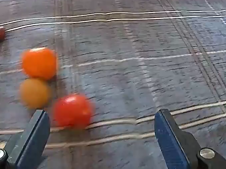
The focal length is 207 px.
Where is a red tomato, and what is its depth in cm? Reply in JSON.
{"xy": [73, 110], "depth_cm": 17.8}
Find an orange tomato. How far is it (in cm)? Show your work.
Position in the image: (39, 63)
Edge pixels: (21, 64), (57, 64)
Size in the image = 57 - 21 = 36 px
Real size ≈ 4.0 cm
Depth = focal length * real size / size in the image = 207 * 4.0 / 36 = 23.0 cm
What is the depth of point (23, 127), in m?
0.190
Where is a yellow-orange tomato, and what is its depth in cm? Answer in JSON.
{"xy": [35, 93], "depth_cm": 20.1}
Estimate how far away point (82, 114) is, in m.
0.180
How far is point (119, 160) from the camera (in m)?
0.167
